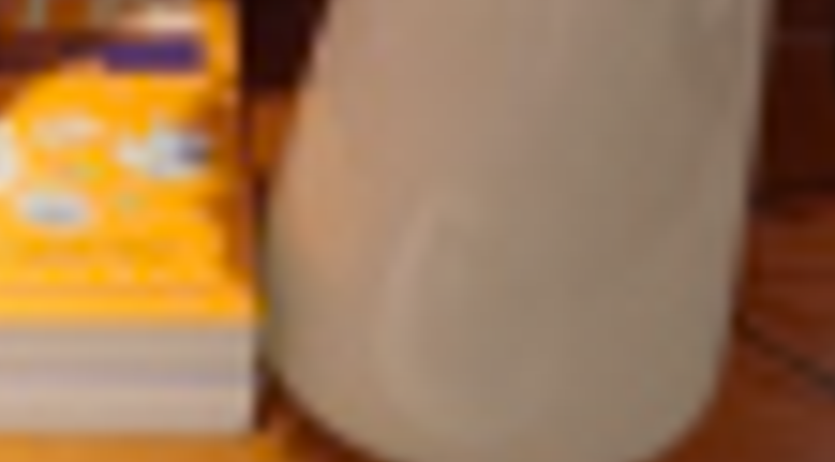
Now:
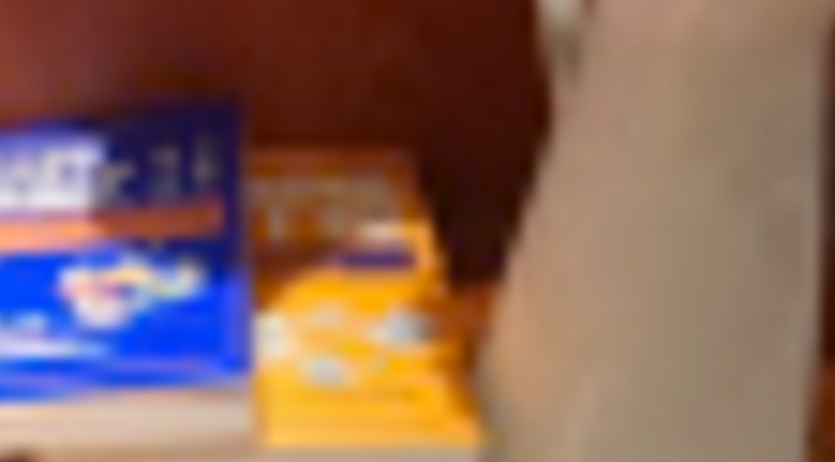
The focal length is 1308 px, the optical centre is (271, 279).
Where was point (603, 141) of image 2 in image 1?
out of view
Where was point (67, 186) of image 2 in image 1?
out of view
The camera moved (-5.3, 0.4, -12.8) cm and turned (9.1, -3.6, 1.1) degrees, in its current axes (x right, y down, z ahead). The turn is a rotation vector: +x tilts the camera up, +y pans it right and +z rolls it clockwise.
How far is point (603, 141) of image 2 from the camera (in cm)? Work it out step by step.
In image 1: out of view, so can't triangulate
Depth by eye ≈ 39.3 cm
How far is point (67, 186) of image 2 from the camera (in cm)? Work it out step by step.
In image 1: out of view, so can't triangulate
Depth by eye ≈ 54.0 cm
